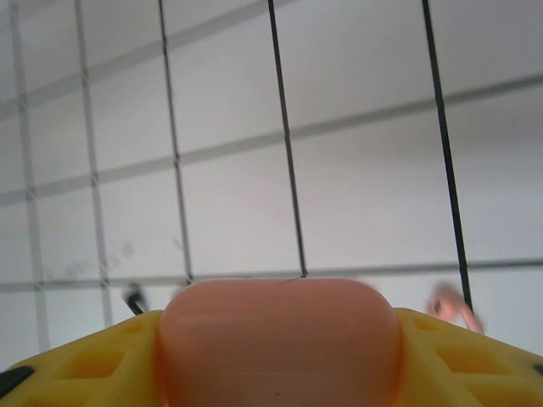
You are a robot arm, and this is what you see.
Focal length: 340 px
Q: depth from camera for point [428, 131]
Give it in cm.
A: The camera is 20.5 cm from point [428, 131].
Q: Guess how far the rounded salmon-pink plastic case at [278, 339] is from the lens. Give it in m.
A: About 0.076 m.
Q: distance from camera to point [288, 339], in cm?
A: Its depth is about 7.6 cm.
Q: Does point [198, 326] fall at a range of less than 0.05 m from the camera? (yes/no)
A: No
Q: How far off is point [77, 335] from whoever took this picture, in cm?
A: I'd estimate 33.2 cm.
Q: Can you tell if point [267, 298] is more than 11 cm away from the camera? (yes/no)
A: No
